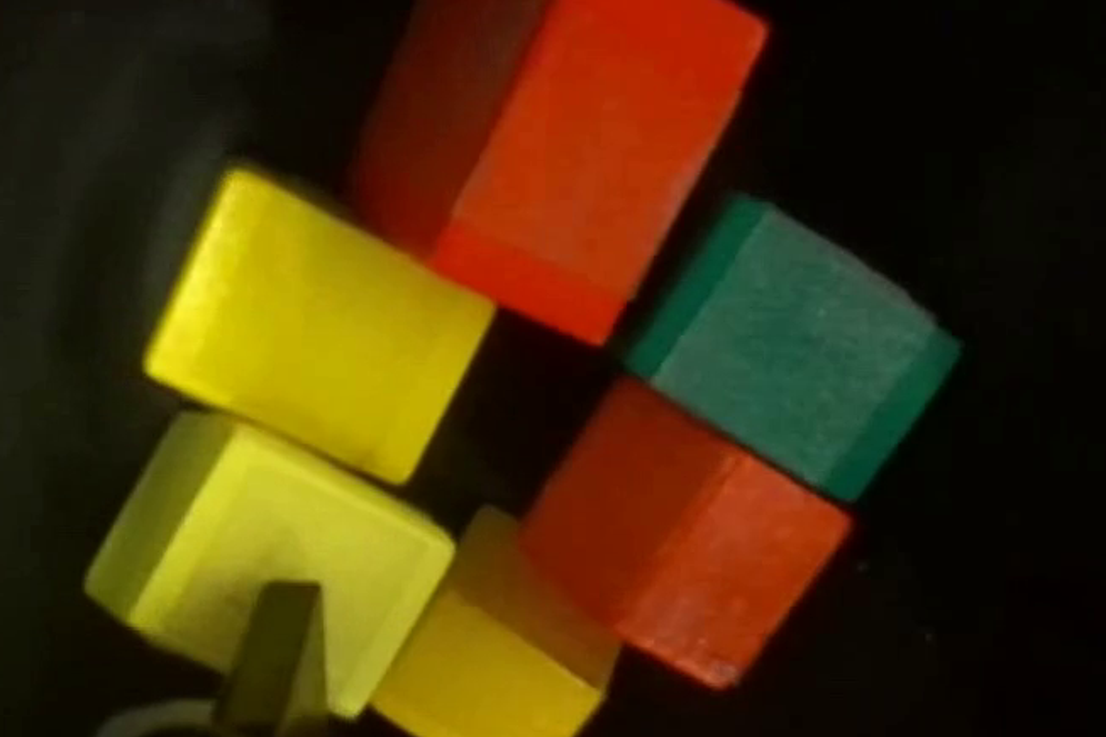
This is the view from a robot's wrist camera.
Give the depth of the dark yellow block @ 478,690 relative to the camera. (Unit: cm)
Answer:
I'd estimate 16.5 centimetres.
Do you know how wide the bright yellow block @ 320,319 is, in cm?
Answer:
I'd say 3.6 centimetres.
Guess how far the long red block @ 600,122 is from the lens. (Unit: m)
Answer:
Depth: 0.134 metres.
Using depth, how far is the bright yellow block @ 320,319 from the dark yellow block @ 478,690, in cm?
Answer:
Around 5.3 centimetres.
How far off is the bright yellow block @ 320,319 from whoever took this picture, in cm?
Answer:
Estimated at 15.1 centimetres.
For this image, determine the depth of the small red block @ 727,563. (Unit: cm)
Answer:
Maybe 15.3 centimetres.
